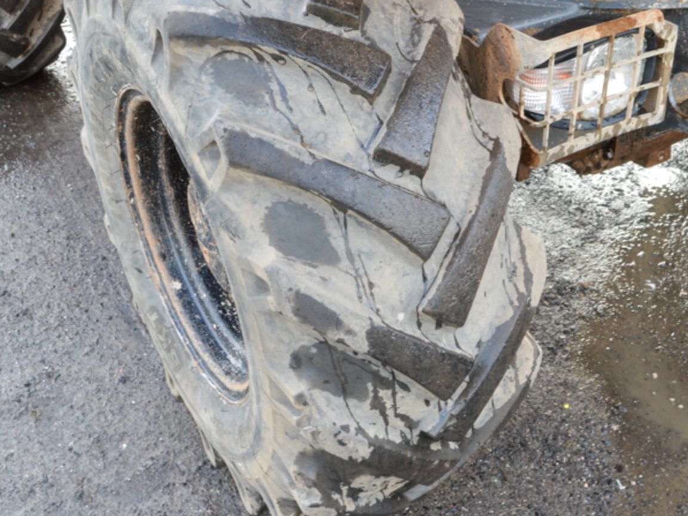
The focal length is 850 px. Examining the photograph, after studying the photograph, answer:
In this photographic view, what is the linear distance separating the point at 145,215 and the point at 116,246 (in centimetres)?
13

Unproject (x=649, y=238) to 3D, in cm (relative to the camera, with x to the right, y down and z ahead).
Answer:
(107, -7, 296)

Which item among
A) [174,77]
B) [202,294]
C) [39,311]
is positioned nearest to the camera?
[174,77]

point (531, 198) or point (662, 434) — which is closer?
point (662, 434)

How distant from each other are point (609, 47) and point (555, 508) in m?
1.16

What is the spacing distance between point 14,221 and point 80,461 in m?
1.26

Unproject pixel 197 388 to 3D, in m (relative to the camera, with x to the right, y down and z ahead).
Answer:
(-0.36, 0.32, 2.14)

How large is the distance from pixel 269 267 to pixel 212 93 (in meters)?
0.32

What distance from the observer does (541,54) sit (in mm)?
1542

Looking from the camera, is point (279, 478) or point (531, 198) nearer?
point (279, 478)

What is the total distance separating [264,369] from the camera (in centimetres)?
153

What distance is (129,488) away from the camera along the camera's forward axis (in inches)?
89.7

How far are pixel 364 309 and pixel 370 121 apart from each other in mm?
312

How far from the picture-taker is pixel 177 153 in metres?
2.20

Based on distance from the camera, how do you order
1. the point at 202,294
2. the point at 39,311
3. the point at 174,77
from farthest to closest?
the point at 39,311
the point at 202,294
the point at 174,77

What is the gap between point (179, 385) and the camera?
2.19m

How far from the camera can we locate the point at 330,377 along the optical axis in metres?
1.48

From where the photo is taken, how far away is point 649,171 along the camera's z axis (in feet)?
10.8

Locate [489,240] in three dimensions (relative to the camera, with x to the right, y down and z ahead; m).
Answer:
(0.25, -0.03, 1.46)

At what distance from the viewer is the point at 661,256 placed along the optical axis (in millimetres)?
2878

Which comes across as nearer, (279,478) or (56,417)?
(279,478)

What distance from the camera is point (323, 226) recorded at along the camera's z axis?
1382mm

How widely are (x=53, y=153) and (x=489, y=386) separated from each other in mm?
2650
